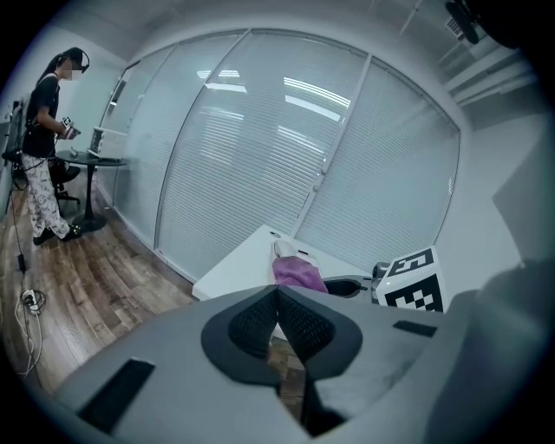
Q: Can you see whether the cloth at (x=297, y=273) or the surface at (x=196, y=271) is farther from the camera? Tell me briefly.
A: The surface at (x=196, y=271) is more distant.
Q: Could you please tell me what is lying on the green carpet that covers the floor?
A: The floor isn't covered in green carpet; it has brown wood-look planks, with a white cable lying on them at the left.
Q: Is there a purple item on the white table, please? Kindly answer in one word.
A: Yes
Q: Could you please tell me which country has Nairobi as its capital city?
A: Nairobi is the capital city of Kenya.
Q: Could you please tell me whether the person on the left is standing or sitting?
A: Standing up
